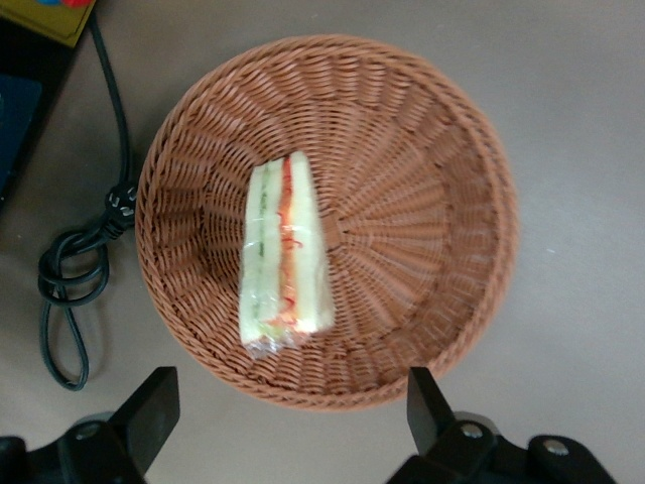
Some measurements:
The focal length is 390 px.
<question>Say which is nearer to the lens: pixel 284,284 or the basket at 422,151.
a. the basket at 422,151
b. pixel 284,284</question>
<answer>b. pixel 284,284</answer>
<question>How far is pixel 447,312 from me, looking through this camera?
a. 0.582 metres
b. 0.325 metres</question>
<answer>b. 0.325 metres</answer>
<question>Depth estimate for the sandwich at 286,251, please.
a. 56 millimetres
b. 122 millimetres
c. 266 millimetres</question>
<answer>c. 266 millimetres</answer>
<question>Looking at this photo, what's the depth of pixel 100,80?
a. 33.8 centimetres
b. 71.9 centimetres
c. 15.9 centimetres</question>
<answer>a. 33.8 centimetres</answer>
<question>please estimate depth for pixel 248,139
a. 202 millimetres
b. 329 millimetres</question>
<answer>b. 329 millimetres</answer>
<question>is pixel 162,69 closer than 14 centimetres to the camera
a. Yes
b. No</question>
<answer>b. No</answer>
